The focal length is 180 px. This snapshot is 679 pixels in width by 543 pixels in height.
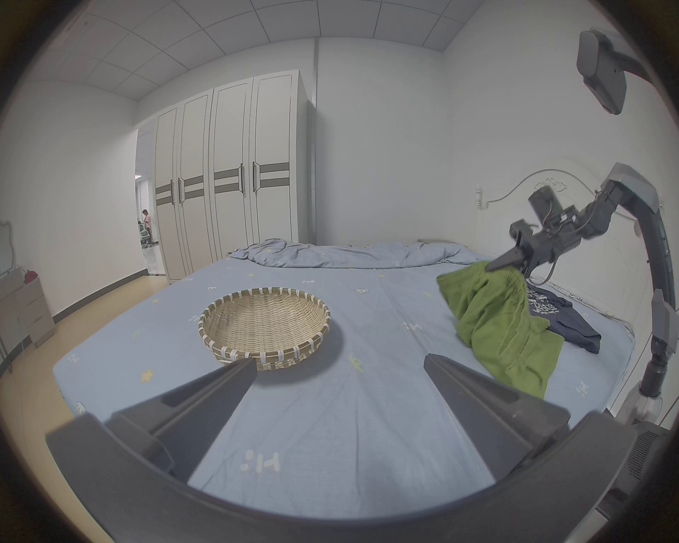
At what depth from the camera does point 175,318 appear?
1.432 feet

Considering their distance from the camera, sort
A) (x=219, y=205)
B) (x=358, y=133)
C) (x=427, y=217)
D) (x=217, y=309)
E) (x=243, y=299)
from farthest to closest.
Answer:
(x=427, y=217), (x=358, y=133), (x=219, y=205), (x=243, y=299), (x=217, y=309)

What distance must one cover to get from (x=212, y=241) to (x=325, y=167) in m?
1.31

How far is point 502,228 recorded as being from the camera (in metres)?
1.05

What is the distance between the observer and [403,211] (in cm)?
185.1

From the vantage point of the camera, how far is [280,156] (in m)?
1.23

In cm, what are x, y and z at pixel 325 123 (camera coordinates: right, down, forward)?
(-14.1, -151.3, 155.5)

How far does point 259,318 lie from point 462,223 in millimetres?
1939

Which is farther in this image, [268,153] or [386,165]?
[386,165]

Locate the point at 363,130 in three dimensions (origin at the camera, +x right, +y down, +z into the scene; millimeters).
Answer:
(242, -1432, 1582)

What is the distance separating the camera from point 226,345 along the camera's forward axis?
337 millimetres

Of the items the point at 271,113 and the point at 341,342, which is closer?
the point at 341,342

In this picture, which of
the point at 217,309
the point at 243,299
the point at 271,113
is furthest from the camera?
the point at 271,113

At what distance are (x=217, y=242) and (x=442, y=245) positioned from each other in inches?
71.38

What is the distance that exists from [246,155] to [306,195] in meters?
0.69

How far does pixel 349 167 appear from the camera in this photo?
5.622ft

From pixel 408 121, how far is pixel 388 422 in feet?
7.59

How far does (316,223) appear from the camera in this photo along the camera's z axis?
6.241 ft

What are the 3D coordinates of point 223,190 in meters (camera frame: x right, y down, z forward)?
(-0.974, -0.676, 1.297)

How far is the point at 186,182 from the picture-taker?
4.112ft

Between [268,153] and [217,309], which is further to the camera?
[268,153]

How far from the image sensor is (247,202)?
4.393 feet

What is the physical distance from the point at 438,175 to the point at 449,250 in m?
1.18
